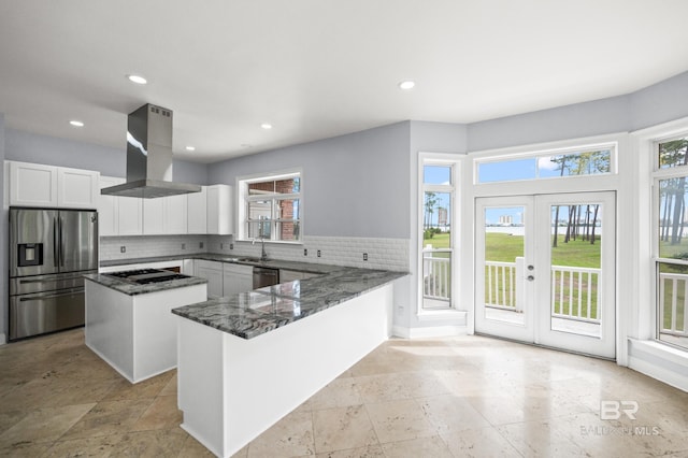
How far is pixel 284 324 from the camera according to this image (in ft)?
6.33

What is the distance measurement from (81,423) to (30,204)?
3.31 metres

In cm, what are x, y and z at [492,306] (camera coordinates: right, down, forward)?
(205, 108, 411)

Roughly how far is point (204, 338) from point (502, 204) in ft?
12.1

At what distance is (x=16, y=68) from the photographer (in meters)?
2.60

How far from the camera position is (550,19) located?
202cm

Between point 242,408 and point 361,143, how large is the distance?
3508 millimetres

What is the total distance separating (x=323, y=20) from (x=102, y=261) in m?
5.30

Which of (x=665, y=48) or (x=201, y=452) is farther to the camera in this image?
(x=665, y=48)

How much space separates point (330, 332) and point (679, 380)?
10.5 ft

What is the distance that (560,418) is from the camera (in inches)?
90.1

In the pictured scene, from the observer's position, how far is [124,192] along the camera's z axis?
3.65m

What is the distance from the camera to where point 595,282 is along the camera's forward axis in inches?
136

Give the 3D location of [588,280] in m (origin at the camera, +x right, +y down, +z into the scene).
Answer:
(2.86, 0.60, 3.48)

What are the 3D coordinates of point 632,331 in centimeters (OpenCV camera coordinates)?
(301, 107, 311)

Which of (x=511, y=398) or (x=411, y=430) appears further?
(x=511, y=398)

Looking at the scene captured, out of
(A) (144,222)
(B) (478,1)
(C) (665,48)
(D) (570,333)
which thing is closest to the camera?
(B) (478,1)

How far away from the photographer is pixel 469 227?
400 cm

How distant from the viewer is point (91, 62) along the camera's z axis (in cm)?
251

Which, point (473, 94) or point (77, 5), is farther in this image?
point (473, 94)

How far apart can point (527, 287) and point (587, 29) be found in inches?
109

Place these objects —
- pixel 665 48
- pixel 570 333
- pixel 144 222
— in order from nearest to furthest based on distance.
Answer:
pixel 665 48 < pixel 570 333 < pixel 144 222

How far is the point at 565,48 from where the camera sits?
235cm
